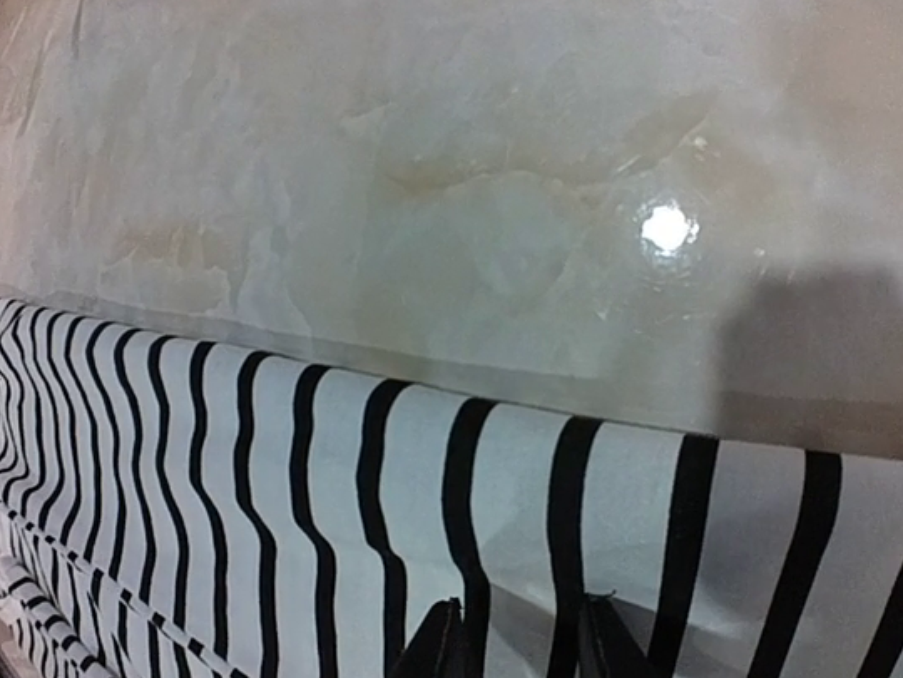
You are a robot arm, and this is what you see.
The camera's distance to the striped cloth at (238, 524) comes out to 13 centimeters.
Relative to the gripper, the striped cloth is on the left.
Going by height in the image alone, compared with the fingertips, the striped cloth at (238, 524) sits higher.
